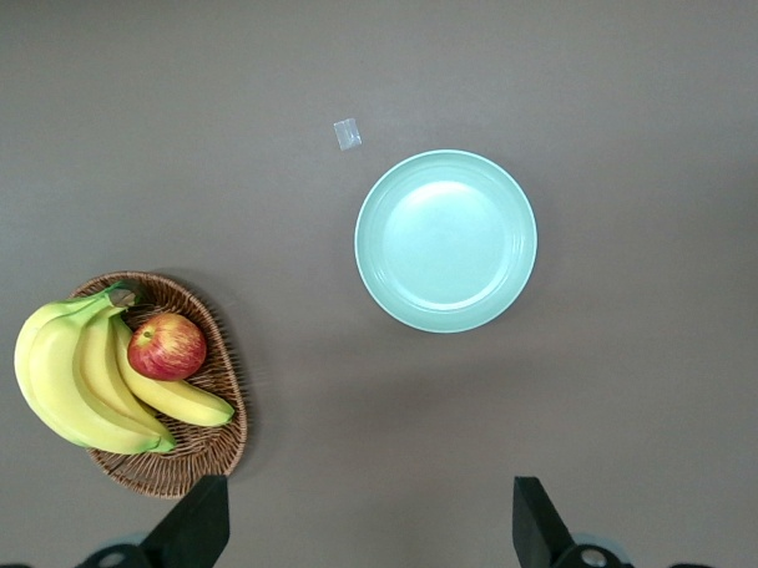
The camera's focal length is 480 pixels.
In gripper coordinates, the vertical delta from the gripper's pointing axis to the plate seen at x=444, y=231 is 11.0 centimeters up.
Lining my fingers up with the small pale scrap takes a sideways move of 5.1 centimeters left.
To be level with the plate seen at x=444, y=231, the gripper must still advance 38.5 centimeters.
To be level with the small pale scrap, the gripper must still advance 38.1 centimeters.
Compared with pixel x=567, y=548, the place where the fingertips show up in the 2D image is higher.
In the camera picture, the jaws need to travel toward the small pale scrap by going up.
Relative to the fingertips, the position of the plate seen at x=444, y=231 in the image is higher.
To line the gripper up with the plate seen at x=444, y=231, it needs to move 5.6 centimeters right.
